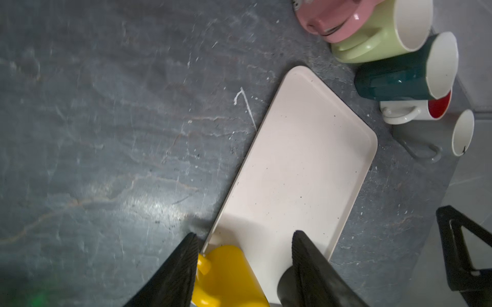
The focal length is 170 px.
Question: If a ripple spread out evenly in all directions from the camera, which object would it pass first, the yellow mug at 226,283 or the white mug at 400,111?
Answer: the yellow mug

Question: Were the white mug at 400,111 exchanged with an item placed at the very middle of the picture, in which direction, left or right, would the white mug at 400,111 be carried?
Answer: left

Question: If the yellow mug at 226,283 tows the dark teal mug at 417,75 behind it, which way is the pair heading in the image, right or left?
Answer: left

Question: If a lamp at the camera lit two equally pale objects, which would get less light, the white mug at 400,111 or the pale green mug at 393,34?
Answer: the white mug

